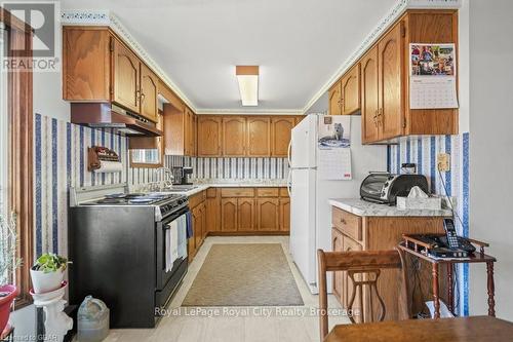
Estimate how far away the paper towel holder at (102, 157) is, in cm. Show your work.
Edge pixels: (87, 161), (121, 161)
Real size ≈ 28.4 cm
Apparent size = 121 − 87 = 34 px
Focal length ≈ 280 px
Distance = focal length × real size / apparent size = 280 × 28.4 / 34 = 233.9 cm
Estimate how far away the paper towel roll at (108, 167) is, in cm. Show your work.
Edge pixels: (94, 169), (123, 170)
Real size ≈ 26.0 cm
Apparent size = √((123 − 94)² + (170 − 169)²) = 29 px
Distance = focal length × real size / apparent size = 280 × 26.0 / 29 = 251.0 cm
